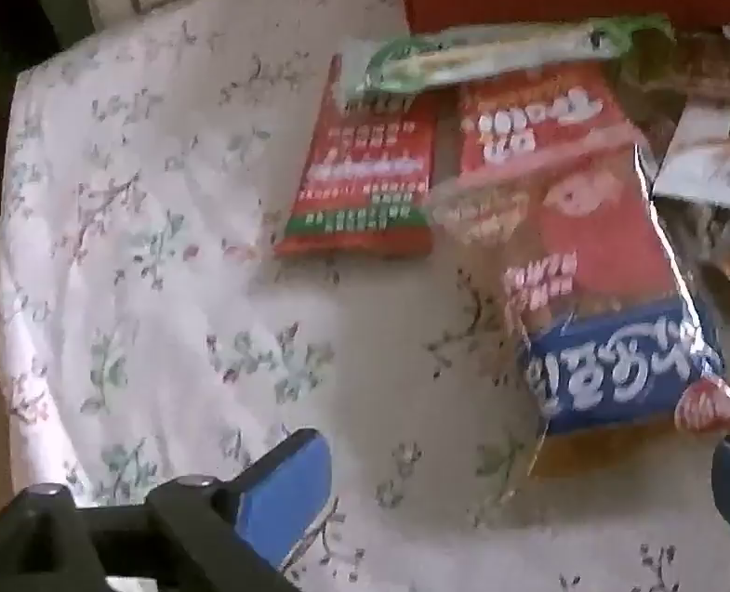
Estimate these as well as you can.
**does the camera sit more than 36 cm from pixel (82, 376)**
No

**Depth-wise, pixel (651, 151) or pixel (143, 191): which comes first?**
Pixel (651, 151)

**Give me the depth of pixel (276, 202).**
31.2 cm

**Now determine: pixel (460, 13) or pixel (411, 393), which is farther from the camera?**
Pixel (460, 13)

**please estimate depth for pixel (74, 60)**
43.9 cm

